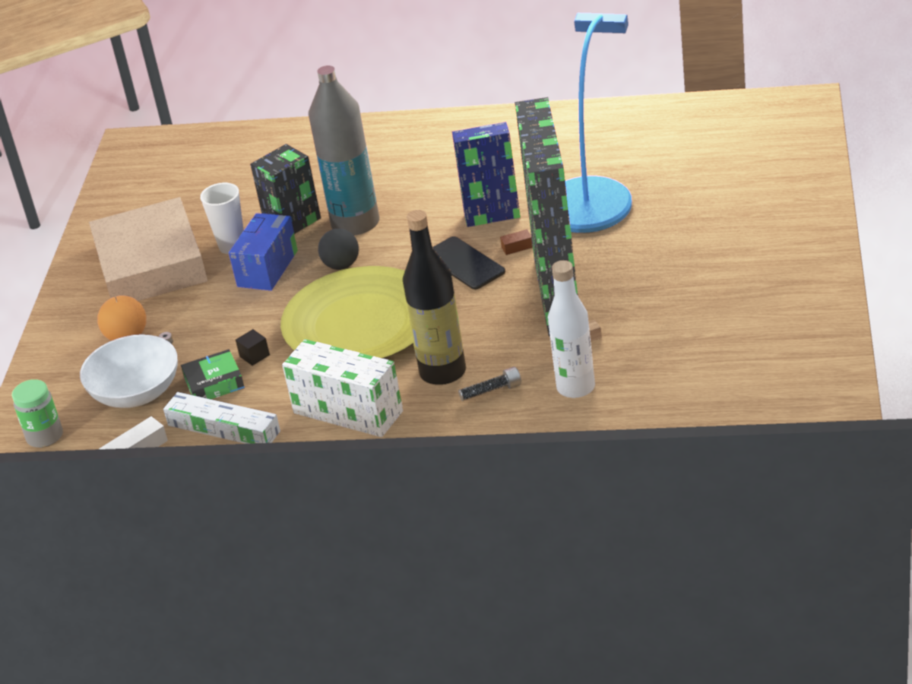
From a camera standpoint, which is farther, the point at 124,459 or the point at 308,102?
the point at 308,102

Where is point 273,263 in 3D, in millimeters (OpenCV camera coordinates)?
(-311, -134, 3317)

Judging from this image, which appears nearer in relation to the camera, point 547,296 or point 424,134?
point 547,296

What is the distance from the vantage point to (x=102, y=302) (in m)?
3.36

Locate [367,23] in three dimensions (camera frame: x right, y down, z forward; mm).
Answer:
(-244, -878, 5367)

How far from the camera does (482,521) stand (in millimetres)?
2636

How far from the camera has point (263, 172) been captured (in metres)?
3.37

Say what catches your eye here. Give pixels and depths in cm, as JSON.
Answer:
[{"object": "phone", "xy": [468, 263], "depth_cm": 330.2}, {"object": "box", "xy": [486, 174], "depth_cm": 333.6}]

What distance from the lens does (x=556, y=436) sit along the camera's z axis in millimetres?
2542

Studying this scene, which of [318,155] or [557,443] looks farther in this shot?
[318,155]

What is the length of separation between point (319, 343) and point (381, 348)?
0.15 metres

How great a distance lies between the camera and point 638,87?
194.14 inches

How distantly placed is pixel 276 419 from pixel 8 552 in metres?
0.47

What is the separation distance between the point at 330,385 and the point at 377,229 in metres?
0.53

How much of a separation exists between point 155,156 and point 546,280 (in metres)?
1.00

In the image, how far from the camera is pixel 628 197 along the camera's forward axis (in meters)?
3.38

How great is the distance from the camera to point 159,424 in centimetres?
303.6

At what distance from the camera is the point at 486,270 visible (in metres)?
3.28
